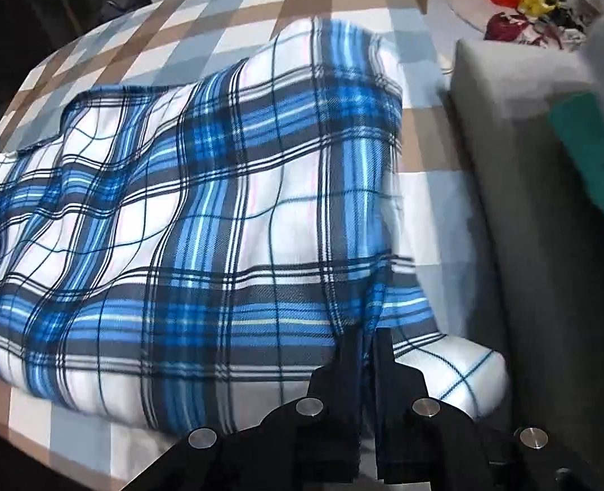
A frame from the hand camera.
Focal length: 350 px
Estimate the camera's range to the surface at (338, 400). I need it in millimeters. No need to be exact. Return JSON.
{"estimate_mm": 80}
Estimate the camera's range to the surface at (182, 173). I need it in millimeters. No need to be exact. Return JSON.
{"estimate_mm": 192}
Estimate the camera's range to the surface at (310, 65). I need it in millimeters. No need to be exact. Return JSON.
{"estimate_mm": 166}
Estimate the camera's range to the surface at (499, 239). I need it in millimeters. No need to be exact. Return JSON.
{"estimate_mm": 153}
